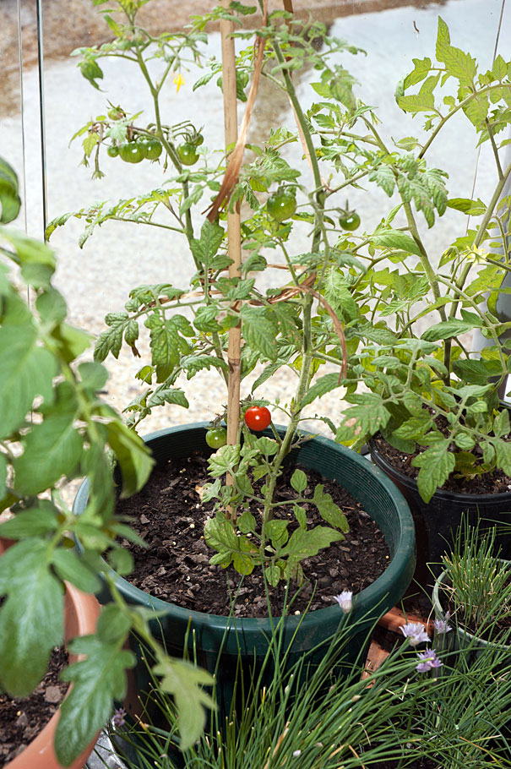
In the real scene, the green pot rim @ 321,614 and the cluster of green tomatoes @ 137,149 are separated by 482 millimeters, point to point.
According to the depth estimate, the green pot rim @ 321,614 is 1119 millimeters from the camera.
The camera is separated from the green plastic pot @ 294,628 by 1102 millimeters.
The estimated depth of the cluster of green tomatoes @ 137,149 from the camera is 1043 millimeters.
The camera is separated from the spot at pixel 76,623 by 1062 millimeters.
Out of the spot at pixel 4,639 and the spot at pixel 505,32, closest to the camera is the spot at pixel 4,639.
